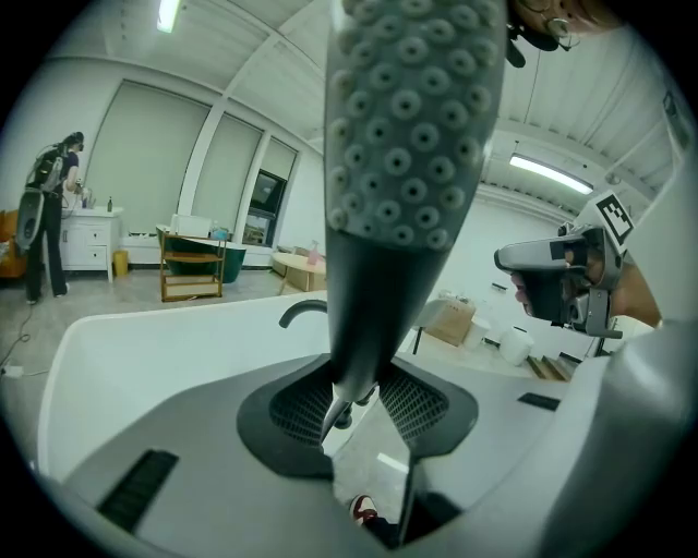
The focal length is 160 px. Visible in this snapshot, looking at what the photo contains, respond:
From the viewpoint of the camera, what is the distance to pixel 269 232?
122.95 inches

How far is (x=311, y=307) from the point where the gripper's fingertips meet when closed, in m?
0.231

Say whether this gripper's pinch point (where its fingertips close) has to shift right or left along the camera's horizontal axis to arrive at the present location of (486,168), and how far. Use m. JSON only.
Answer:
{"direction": "right", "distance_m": 2.203}

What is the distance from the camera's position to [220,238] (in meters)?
1.476

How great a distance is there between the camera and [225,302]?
1577 millimetres

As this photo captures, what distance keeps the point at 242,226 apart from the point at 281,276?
114.5 centimetres

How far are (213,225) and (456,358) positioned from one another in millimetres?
3281

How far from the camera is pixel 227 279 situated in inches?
78.46

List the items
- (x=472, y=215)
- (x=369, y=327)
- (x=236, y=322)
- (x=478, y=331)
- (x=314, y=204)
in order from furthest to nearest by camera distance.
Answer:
(x=314, y=204), (x=472, y=215), (x=478, y=331), (x=236, y=322), (x=369, y=327)

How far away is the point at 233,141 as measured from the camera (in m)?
1.856

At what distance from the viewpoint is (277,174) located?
2.744 metres

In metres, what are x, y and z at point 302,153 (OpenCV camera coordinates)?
(-0.971, -2.496, 2.789)

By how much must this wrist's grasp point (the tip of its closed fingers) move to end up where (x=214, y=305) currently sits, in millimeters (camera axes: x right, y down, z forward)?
(-621, 74, 503)

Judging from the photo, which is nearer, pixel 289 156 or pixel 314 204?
pixel 289 156

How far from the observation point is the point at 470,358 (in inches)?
73.37

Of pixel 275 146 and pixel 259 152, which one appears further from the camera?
pixel 275 146

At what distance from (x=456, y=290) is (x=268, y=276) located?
3485 mm

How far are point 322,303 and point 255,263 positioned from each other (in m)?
3.156

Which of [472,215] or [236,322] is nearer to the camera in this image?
[236,322]

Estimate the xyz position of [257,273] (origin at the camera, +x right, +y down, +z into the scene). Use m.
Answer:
(-1.732, -0.081, 2.839)

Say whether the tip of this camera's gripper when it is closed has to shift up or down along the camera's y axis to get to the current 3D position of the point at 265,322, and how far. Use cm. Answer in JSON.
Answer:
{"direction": "down", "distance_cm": 19.2}

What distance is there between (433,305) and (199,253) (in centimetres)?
242.8

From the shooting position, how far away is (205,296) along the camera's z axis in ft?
4.856

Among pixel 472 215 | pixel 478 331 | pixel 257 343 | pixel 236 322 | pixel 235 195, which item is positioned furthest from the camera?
pixel 472 215

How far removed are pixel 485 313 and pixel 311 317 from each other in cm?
285.4

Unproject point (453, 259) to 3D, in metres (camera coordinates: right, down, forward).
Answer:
(1.894, -0.325, 2.785)

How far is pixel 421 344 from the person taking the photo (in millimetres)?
1944
